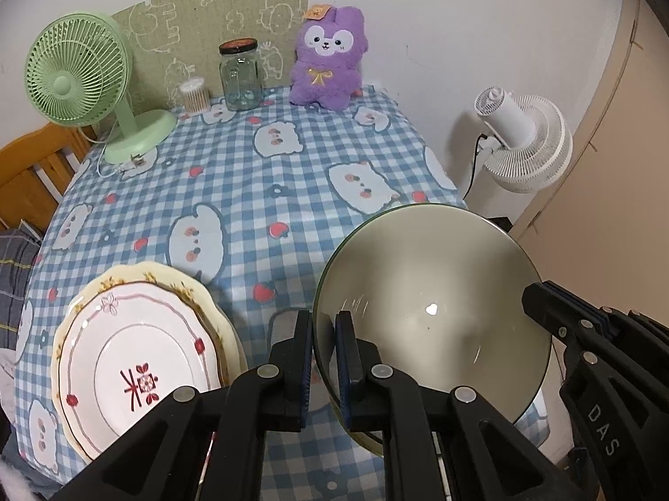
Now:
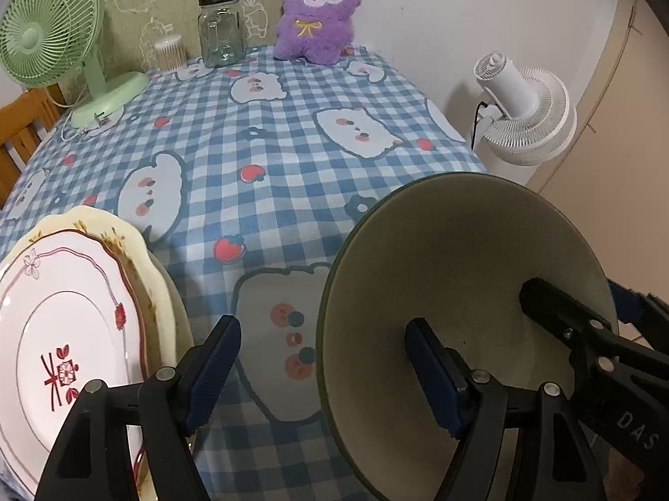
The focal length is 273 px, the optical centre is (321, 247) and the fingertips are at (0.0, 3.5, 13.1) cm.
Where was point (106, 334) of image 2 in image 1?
[182, 356]
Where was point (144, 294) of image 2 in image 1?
[212, 330]
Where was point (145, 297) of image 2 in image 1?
[213, 332]
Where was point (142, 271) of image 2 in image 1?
[209, 314]
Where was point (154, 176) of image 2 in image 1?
[198, 227]
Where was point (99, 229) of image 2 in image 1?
[168, 281]
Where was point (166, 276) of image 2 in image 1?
[225, 316]
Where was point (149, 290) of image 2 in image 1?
[216, 327]
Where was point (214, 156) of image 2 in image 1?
[246, 212]
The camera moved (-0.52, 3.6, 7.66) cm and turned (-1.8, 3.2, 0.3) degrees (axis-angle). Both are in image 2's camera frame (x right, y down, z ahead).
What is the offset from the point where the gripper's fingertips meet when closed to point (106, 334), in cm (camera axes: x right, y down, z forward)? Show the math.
Match in image 1: (182, 356)
Lens distortion: too large to triangulate
Depth ≈ 11.1 cm
Right of the camera ≈ -12.0 cm
Down from the camera ≈ 4.8 cm
Offset = (right, down, depth) - fingertips = (-12.0, 4.8, 11.1) - (0.0, 3.5, 13.1) = (-12.0, 1.3, -2.0) cm
Between the fingers? no
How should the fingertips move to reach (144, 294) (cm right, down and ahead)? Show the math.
Match in image 1: (212, 330)
Lens distortion: too large to triangulate
Depth ≈ 11.5 cm
Right of the camera ≈ -8.9 cm
Down from the camera ≈ 2.3 cm
Offset = (right, down, depth) - fingertips = (-8.9, 2.3, 11.5) - (0.0, 3.5, 13.1) = (-8.9, -1.2, -1.6) cm
Between the fingers? no
